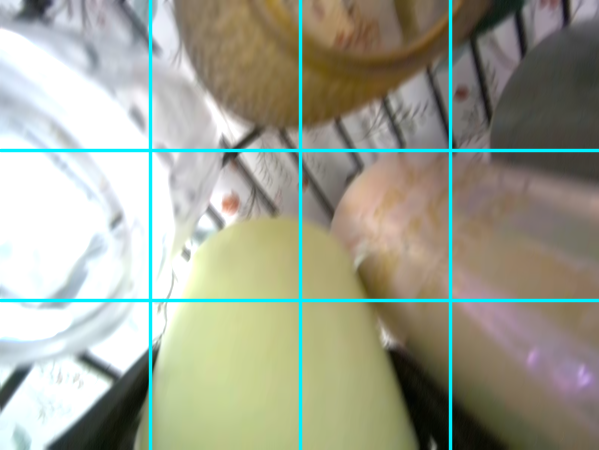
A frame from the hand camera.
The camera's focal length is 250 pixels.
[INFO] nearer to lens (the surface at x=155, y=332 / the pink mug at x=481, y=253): pink mug at x=481, y=253
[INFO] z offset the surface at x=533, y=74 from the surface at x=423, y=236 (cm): 5
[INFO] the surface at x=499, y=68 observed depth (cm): 17
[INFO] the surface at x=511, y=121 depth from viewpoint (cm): 15
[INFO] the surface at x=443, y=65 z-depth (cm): 16
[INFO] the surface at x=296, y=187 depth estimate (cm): 16
